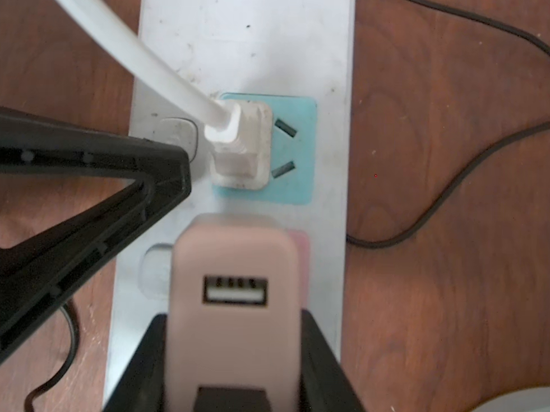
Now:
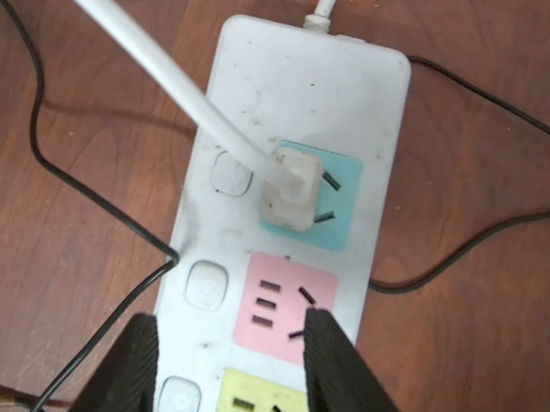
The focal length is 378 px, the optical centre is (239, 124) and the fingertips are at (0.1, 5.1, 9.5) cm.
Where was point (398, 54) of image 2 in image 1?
out of view
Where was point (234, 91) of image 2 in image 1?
[164, 49]
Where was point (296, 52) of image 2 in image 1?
out of view
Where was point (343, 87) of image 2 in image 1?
[283, 22]
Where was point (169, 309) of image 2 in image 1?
[125, 303]
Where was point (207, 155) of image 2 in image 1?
[145, 127]
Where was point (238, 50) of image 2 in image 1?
[162, 5]
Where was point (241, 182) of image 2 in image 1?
[186, 148]
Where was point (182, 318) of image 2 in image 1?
[139, 311]
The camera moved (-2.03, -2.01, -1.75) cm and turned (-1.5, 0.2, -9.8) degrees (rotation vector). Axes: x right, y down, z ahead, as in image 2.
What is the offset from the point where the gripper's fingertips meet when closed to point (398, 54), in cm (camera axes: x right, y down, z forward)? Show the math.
Same point in image 1: out of view, so can't triangulate
Estimated depth ≈ 14.9 cm
Right of the camera ≈ 6.3 cm
Down from the camera ≈ -2.6 cm
From the fingertips = (right, down, depth) − fingertips = (6.3, -2.6, 14.9) − (0.1, 5.1, 9.5) = (6.2, -7.7, 5.4) cm
If I closed now, would that point be between the fingertips? no
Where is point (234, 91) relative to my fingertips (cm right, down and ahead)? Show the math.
Same point in image 1: (164, 49)
Lens distortion: small
With the camera's turn undone = (164, 49) rotated by (1.5, -0.2, 9.8) degrees = (177, 27)
Disparity in y = 27 − 91 = -64 px
Pixels from centre = 27 − 124 = -97 px
Depth = (focal length × move down − pixels from centre × move ahead) ÷ disparity = (378 × (-2.01) − (-97) × (-1.75)) ÷ (-64) = (-759.78 − 169.75) ÷ (-64) = -929.53 ÷ (-64) = 14.5 cm
Right of the camera = (x − centre x) × depth ÷ focal length = (234 − 239) × 14.5 ÷ 378 = -0.2 cm
Down from the camera = (y − centre y) × depth ÷ focal length = (91 − 124) × 14.5 ÷ 378 = -1.3 cm
From the fingertips = (right, down, depth) − fingertips = (-0.2, -1.3, 14.5) − (0.1, 5.1, 9.5) = (-0.3, -6.4, 5.0) cm
If I closed now, would that point be between the fingertips? no
